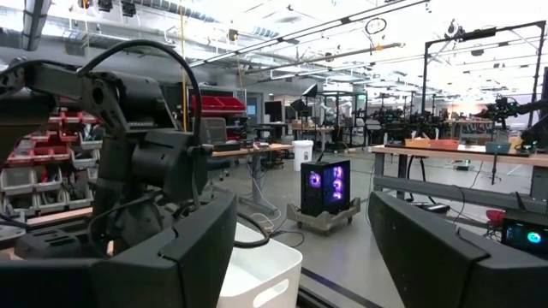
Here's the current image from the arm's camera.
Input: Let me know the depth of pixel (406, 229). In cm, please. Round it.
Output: 8 cm
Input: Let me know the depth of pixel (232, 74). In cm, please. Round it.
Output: 501 cm
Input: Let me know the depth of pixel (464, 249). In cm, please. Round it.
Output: 6 cm
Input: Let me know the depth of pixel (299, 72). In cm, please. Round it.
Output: 511 cm
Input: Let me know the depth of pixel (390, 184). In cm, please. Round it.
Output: 241 cm
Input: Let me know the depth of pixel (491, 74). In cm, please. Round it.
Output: 429 cm
